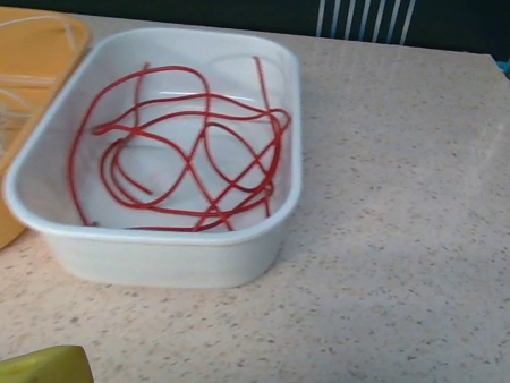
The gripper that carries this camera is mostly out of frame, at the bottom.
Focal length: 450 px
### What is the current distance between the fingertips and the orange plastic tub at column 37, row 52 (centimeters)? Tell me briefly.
About 42.2 centimeters.

